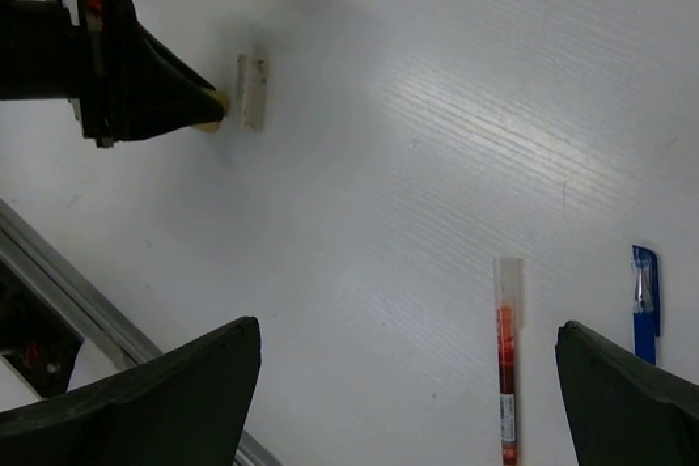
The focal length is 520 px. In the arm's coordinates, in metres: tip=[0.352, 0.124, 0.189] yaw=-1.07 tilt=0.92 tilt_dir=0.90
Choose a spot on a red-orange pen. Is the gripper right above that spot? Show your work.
Red-orange pen: at (507, 267)
Going straight down, the gripper lands at: (552, 283)
Gap right in the picture ≈ -0.027 m
Gap up in the picture ≈ 0.009 m
Picture right, in the arm's axes = (cos(yaw), sin(yaw)) = (cos(-1.07), sin(-1.07)) = (0.480, -0.877)
Picture up, in the arm's axes = (-sin(yaw), cos(yaw)) = (0.877, 0.480)
Move = gap right × picture right + gap up × picture up = -0.027 × (0.480, -0.877) + 0.009 × (0.877, 0.480) = (-0.005, 0.028) m
New position = tip + move = (0.352, 0.124) + (-0.005, 0.028) = (0.347, 0.152) m
Distance to move = √((-0.005)² + 0.028²) = 0.028 m
Lined up (within 0.02 m)? 0.028 ≥ 0.02, so no
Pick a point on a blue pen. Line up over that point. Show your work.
Blue pen: at (645, 262)
Going straight down, the gripper lands at: (552, 283)
Gap right in the picture ≈ 0.051 m
Gap up in the picture ≈ 0.014 m
Picture right, in the arm's axes = (cos(yaw), sin(yaw)) = (cos(-1.07), sin(-1.07)) = (0.480, -0.877)
Picture up, in the arm's axes = (-sin(yaw), cos(yaw)) = (0.877, 0.480)
Move = gap right × picture right + gap up × picture up = 0.051 × (0.480, -0.877) + 0.014 × (0.877, 0.480) = (0.037, -0.038) m
New position = tip + move = (0.352, 0.124) + (0.037, -0.038) = (0.389, 0.086) m
Distance to move = √(0.037² + (-0.038)²) = 0.053 m
Lined up already (within 0.02 m)? 0.053 ≥ 0.02, so no
